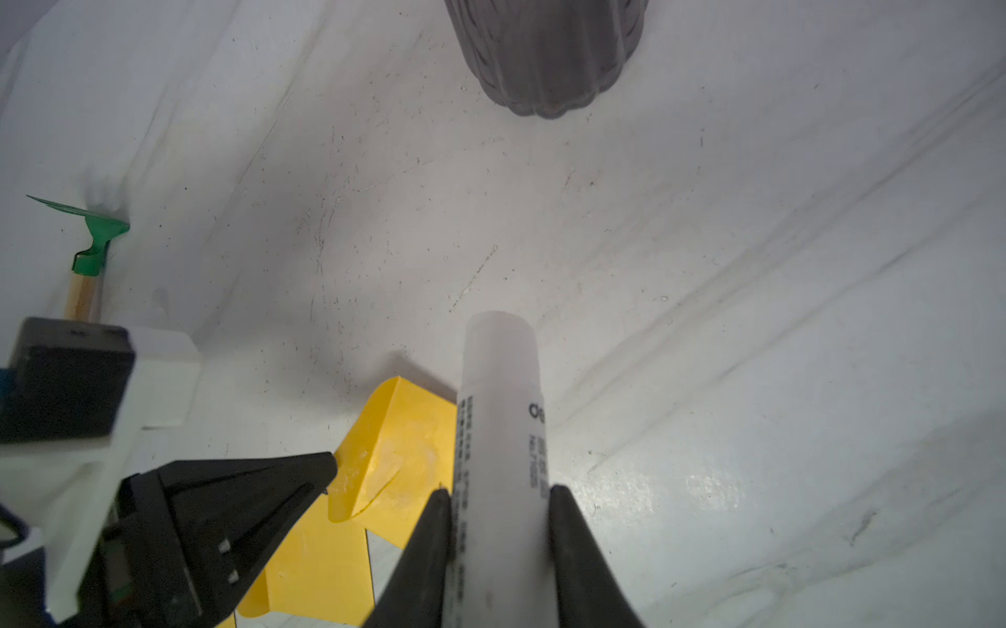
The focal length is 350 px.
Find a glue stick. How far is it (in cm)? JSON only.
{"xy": [501, 572], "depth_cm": 6.8}
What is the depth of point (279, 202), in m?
0.293
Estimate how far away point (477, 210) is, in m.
0.240
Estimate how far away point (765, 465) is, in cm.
19.3
